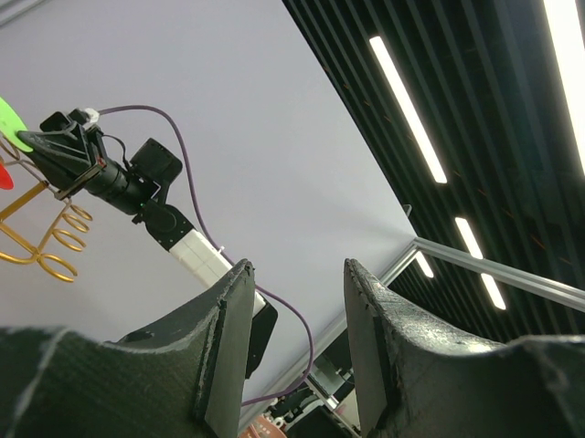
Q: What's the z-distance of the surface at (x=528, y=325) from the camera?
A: The camera sees the surface at (x=528, y=325) at a depth of 135.6 inches.
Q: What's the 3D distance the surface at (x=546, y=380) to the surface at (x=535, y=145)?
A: A straight line from the surface at (x=546, y=380) to the surface at (x=535, y=145) would be 94.8 inches long.
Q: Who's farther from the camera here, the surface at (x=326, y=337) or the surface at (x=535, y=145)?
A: Comparing how far the surface at (x=326, y=337) and the surface at (x=535, y=145) are from the camera, the farther is the surface at (x=535, y=145).
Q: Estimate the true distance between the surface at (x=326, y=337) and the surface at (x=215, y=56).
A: A string stretched from the surface at (x=326, y=337) to the surface at (x=215, y=56) would measure 31.1 inches.
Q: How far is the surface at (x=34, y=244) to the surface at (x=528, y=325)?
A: Straight-line distance, the surface at (x=34, y=244) to the surface at (x=528, y=325): 158.7 inches.
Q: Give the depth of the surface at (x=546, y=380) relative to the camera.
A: Relative to the camera, the surface at (x=546, y=380) sits at a depth of 1.3 inches.
